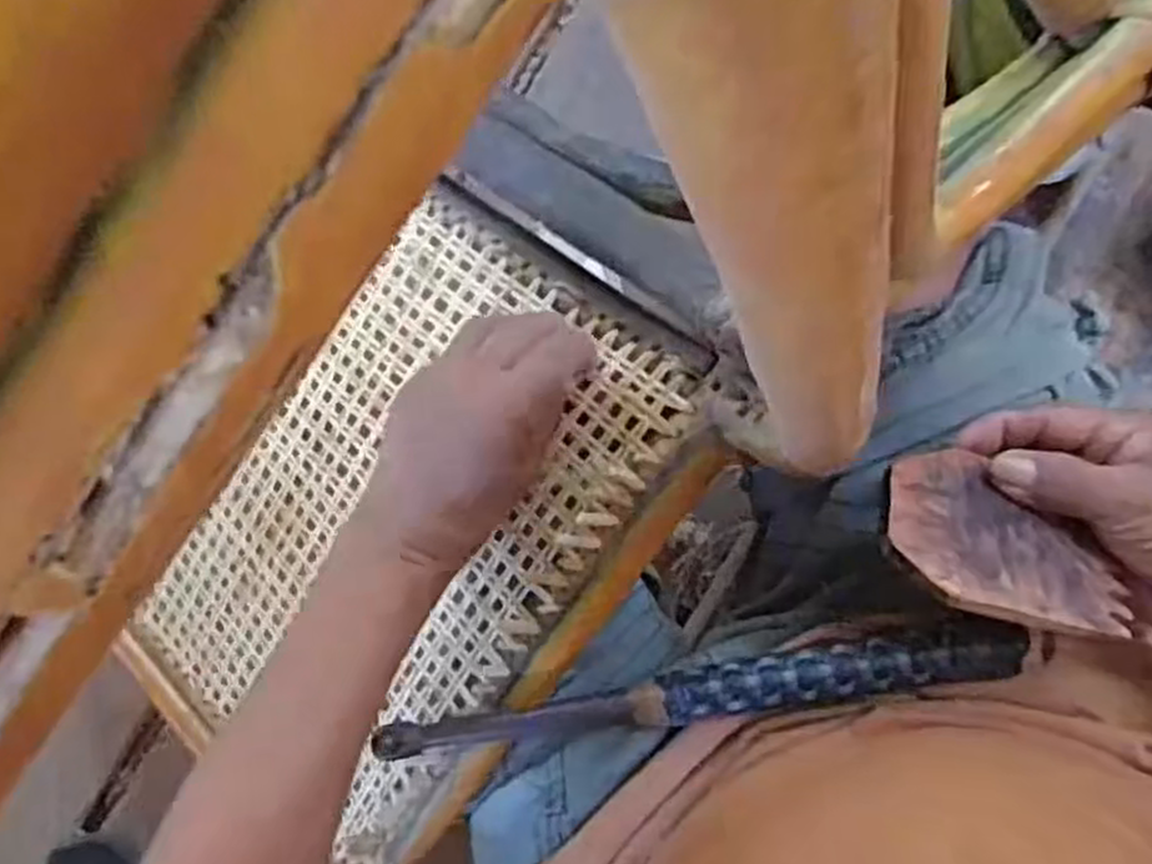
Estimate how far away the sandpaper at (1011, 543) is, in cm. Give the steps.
Opposite edges: (902, 461), (1131, 640)
Physical size ≈ 11.8 cm
Size in the image = √((1131 − 902)² + (640 − 461)²) = 291 px
Focal length ≈ 900 px
Depth = focal length × physical size / size in the image = 900 × 11.8 / 291 = 36.5 cm
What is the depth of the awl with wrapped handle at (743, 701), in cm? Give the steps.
Opposite edges: (372, 749), (1031, 639)
Physical size ≈ 31.2 cm
Size in the image = √((1031 − 372)² + (749 − 639)²) = 668 px
Depth = focal length × physical size / size in the image = 900 × 31.2 / 668 = 42.0 cm
